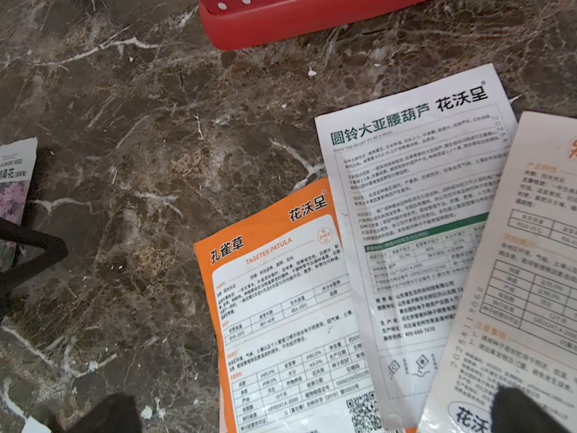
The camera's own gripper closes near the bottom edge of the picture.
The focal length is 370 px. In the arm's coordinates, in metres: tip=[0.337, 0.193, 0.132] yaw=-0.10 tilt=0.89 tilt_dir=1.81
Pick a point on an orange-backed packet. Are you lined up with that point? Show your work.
Orange-backed packet: pixel (303, 329)
Going straight down, the gripper lands at: (397, 379)
Offset right in the image ~ -0.052 m
Offset up in the image ~ 0.023 m
Image right, in the arm's axes = (cos(yaw), sin(yaw)) = (cos(-0.10), sin(-0.10)) = (0.995, -0.100)
Image up, in the arm's axes = (-sin(yaw), cos(yaw)) = (0.100, 0.995)
Move = offset right * image right + offset up * image up = -0.052 * (0.995, -0.100) + 0.023 * (0.100, 0.995) = (-0.049, 0.028) m
New position = tip + move = (0.337, 0.193) + (-0.049, 0.028) = (0.288, 0.221) m
Distance to move = sqrt((-0.049)**2 + 0.028**2) = 0.056 m
Lined up (within 0.02 m)? 0.056 >= 0.02, so no
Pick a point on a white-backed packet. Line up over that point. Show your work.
White-backed packet: pixel (415, 214)
Going straight down, the gripper lands at: (397, 379)
Offset right in the image ~ 0.017 m
Offset up in the image ~ 0.082 m
Image right, in the arm's axes = (cos(yaw), sin(yaw)) = (cos(-0.10), sin(-0.10)) = (0.995, -0.100)
Image up, in the arm's axes = (-sin(yaw), cos(yaw)) = (0.100, 0.995)
Move = offset right * image right + offset up * image up = 0.017 * (0.995, -0.100) + 0.082 * (0.100, 0.995) = (0.025, 0.080) m
New position = tip + move = (0.337, 0.193) + (0.025, 0.080) = (0.362, 0.273) m
Distance to move = sqrt(0.025**2 + 0.080**2) = 0.084 m
Lined up already (within 0.02 m)? 0.084 >= 0.02, so no
